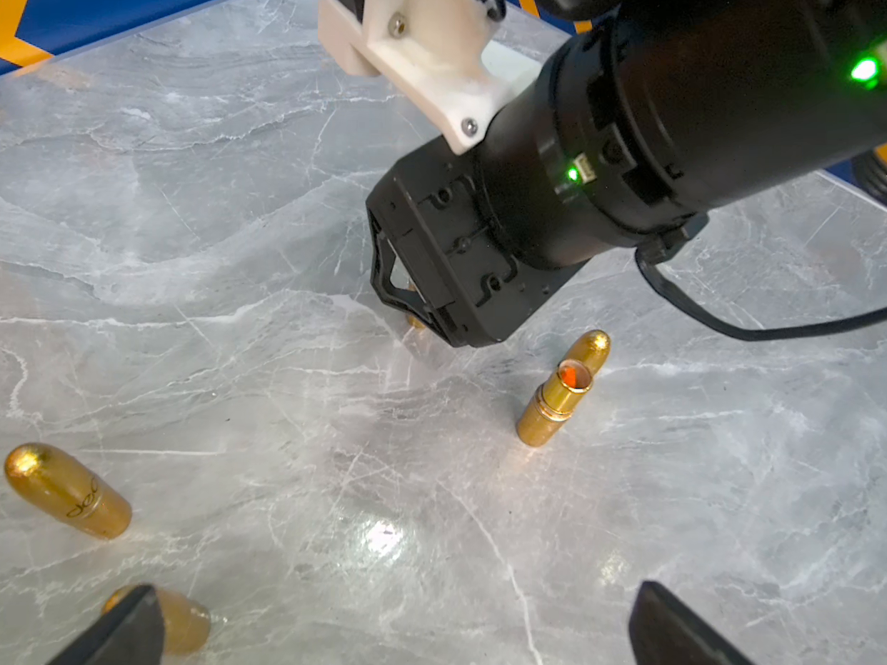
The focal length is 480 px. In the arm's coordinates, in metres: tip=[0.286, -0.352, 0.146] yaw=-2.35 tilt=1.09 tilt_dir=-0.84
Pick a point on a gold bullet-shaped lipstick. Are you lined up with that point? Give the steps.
Gold bullet-shaped lipstick: at (46, 474)
Spot straight below the gripper: (370, 655)
Gap right in the image ~ -0.115 m
Gap up in the image ~ 0.045 m
Image right, in the arm's axes = (cos(yaw), sin(yaw)) = (cos(-2.35), sin(-2.35)) = (-0.703, -0.711)
Image up, in the arm's axes = (-sin(yaw), cos(yaw)) = (0.711, -0.703)
Move = gap right * image right + gap up * image up = -0.115 * (-0.703, -0.711) + 0.045 * (0.711, -0.703) = (0.113, 0.050) m
New position = tip + move = (0.286, -0.352) + (0.113, 0.050) = (0.399, -0.302) m
Length of the move = sqrt(0.113**2 + 0.050**2) = 0.124 m
Lined up (within 0.02 m)? 0.124 >= 0.02, so no
